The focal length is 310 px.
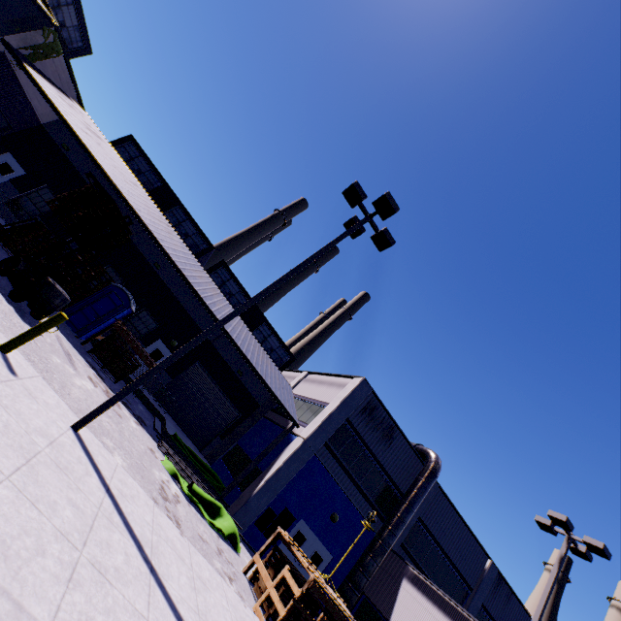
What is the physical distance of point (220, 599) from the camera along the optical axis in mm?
6793

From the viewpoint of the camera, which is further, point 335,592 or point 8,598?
point 335,592

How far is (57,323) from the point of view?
6.46 m

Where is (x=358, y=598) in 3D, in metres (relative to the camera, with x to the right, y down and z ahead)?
(2.53, 15.13, 16.33)

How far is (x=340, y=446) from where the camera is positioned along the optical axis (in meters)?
17.8

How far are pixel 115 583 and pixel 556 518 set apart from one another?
52.7 ft

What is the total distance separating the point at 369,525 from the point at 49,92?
2417cm

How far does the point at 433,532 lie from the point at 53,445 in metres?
22.1

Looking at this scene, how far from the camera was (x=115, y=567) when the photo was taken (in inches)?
170

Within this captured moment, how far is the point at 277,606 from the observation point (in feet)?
27.3

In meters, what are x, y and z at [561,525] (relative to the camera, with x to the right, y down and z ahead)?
(10.28, 8.81, 12.73)

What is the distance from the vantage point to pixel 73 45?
2002cm

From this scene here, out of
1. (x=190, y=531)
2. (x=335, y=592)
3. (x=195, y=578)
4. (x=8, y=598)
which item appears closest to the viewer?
(x=8, y=598)

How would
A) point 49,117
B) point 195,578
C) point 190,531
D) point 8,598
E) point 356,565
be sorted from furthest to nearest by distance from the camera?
point 49,117 → point 356,565 → point 190,531 → point 195,578 → point 8,598

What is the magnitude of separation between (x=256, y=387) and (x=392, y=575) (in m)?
13.6

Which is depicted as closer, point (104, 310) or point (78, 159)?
point (104, 310)

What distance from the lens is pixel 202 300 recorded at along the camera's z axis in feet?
54.5

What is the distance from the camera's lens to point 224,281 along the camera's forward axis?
26562 mm

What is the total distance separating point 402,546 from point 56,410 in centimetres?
2016

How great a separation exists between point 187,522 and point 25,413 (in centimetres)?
622

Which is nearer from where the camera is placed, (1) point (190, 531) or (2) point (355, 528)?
(1) point (190, 531)

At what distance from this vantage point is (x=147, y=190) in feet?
81.7

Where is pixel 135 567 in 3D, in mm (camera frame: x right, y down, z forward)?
(-2682, 3929, 4754)
